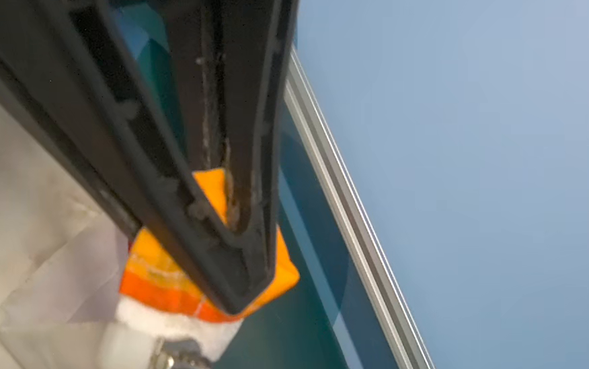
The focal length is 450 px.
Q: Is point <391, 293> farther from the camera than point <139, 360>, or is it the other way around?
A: point <391, 293>
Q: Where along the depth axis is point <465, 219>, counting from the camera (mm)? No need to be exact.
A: 521 mm
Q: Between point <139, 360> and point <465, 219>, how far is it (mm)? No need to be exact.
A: 484 mm
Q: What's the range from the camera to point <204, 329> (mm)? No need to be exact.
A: 91 mm
